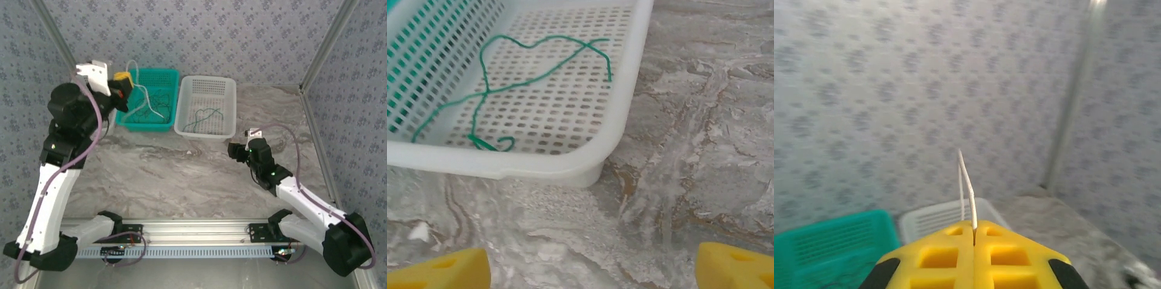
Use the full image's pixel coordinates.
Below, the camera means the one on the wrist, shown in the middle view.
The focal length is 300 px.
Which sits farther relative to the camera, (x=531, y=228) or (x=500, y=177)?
(x=531, y=228)

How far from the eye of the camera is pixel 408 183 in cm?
32.1

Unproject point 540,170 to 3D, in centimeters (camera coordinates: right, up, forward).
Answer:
(-2.1, -1.4, 16.4)

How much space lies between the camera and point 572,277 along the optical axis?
0.754 feet

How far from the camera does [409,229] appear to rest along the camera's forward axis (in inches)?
11.38

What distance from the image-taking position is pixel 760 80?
287mm

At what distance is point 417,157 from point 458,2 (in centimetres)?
26.3

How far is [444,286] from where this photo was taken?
2.72 inches

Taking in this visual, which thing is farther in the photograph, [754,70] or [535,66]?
[535,66]

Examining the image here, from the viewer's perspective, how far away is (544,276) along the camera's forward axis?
0.773 feet

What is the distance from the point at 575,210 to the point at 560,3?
309 millimetres

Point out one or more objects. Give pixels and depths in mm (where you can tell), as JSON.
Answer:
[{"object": "white plastic mesh basket", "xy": [638, 60]}, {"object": "single dark green cable", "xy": [542, 41]}, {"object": "marble-patterned table", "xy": [743, 114], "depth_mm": 271}]

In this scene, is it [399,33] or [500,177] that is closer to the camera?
[500,177]

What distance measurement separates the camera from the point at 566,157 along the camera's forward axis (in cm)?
16.4

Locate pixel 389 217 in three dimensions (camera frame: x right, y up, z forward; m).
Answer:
(-0.189, -0.072, 0.303)

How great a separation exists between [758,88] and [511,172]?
0.809 feet

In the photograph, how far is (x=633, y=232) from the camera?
0.238m

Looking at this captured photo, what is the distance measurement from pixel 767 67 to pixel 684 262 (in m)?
0.211
